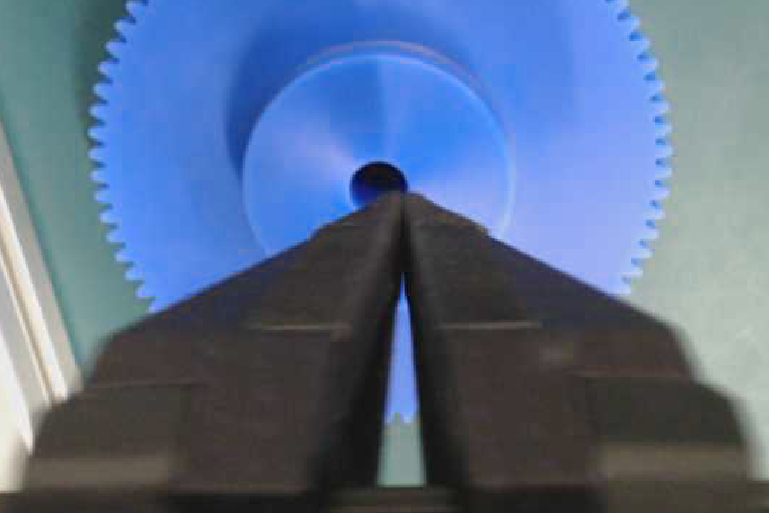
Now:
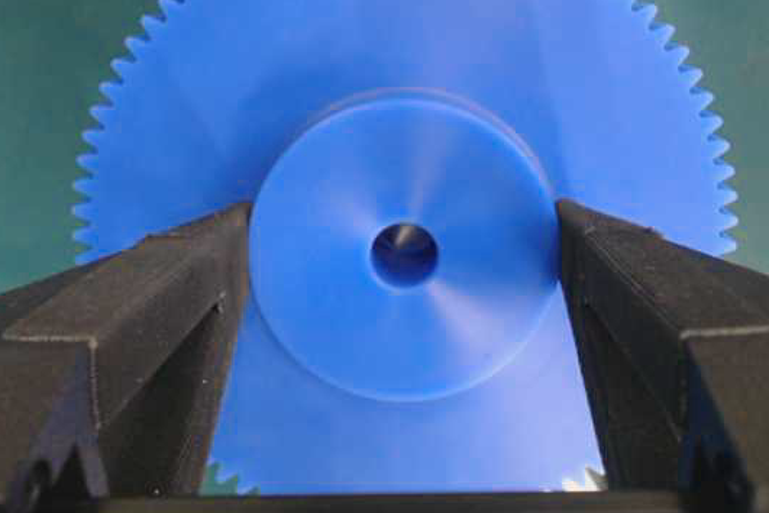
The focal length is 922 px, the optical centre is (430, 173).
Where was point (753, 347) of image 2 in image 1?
on the gripper
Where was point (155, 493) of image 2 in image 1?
on the gripper
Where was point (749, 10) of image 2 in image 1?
out of view
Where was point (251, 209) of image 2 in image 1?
moved
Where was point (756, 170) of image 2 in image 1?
out of view
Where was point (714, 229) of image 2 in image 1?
moved
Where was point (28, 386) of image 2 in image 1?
on the gripper
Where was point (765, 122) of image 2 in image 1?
out of view
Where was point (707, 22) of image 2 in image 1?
out of view
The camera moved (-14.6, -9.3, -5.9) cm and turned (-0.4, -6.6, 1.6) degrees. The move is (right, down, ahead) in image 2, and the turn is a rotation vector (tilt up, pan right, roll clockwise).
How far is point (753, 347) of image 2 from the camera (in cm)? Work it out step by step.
Same point in image 1: it moves with the camera, so can't triangulate
Depth ≈ 9.2 cm
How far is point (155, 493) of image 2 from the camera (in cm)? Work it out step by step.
Same point in image 1: it moves with the camera, so can't triangulate
Depth ≈ 12.0 cm
